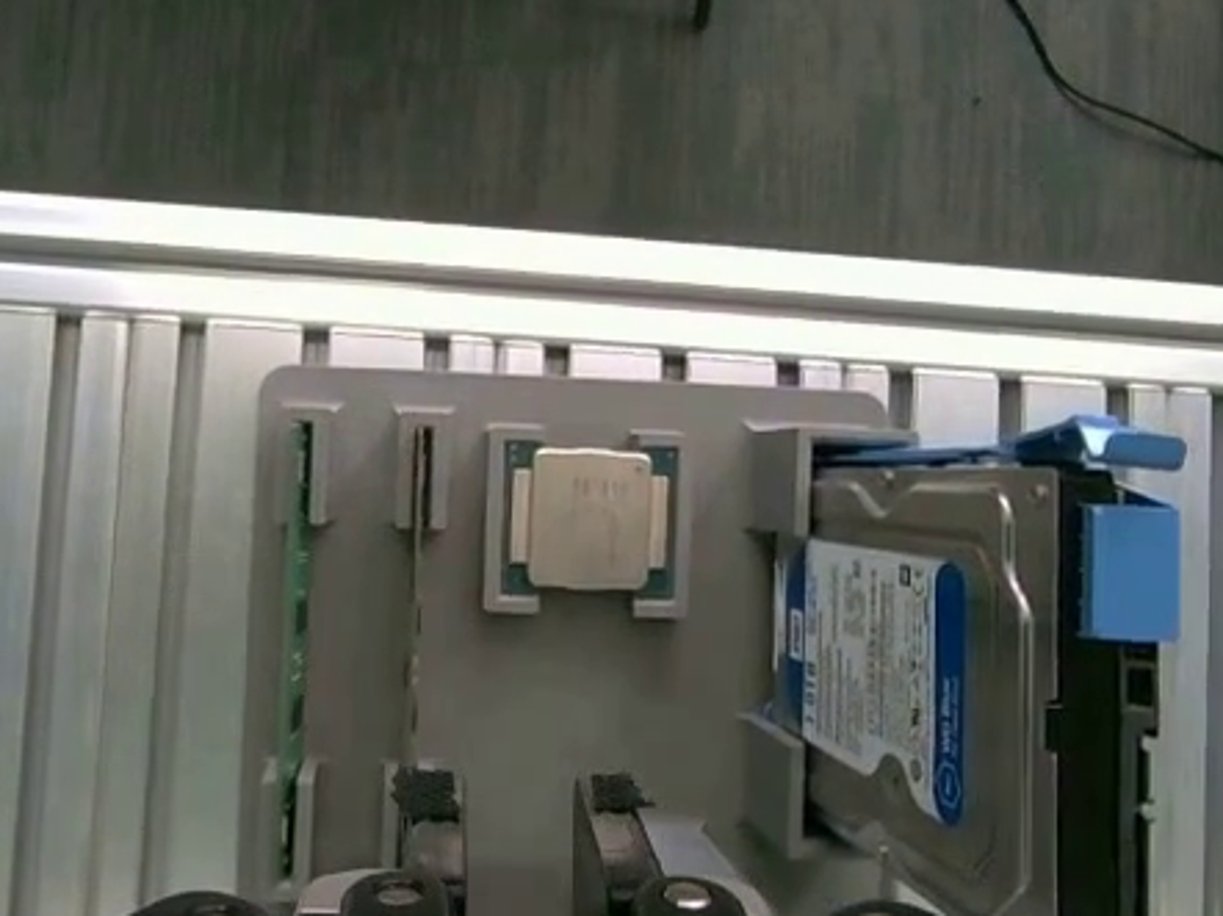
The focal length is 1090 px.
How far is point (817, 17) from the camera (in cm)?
128.4
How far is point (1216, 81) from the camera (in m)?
1.337
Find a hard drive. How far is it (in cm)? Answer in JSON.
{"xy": [975, 734], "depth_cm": 23.4}
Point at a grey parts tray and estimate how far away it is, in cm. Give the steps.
Pixel: (452, 651)
Edges: (250, 677), (759, 698)
Size in the image = √((759 - 250)² + (698 - 677)²) = 509 px
True size ≈ 16.4 cm
Distance from the camera = focal length × true size / size in the image = 1090 × 16.4 / 509 = 35.1 cm
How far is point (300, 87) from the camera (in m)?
1.209
